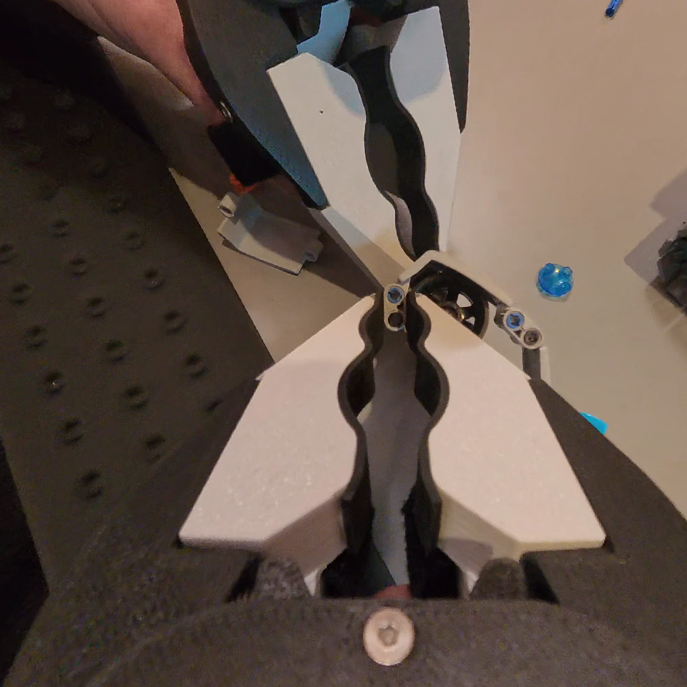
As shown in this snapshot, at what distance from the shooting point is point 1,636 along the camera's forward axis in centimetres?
18.8

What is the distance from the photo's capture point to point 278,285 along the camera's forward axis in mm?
203

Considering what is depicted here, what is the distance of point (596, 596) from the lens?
2.12 inches

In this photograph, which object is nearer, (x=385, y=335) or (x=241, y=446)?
(x=241, y=446)

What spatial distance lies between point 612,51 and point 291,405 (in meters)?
0.275

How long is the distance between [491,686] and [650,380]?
0.558 ft

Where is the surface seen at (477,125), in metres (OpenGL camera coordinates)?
(0.071, 0.115, -0.218)

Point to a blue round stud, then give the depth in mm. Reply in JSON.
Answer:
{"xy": [554, 281], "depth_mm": 181}

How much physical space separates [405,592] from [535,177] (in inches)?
7.65

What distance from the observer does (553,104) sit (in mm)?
217

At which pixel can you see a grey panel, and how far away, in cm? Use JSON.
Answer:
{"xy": [269, 233], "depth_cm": 20.9}

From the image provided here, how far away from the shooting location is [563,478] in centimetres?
6.9

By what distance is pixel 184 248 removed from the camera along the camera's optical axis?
0.196 meters

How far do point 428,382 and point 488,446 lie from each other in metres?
0.029

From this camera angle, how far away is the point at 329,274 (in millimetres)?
201

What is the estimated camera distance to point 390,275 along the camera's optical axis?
0.166m

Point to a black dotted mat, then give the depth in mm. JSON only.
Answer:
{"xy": [75, 269], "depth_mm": 193}

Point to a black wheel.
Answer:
[459,303]

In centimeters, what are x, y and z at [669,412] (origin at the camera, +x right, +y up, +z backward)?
(13.5, -2.8, -16.4)
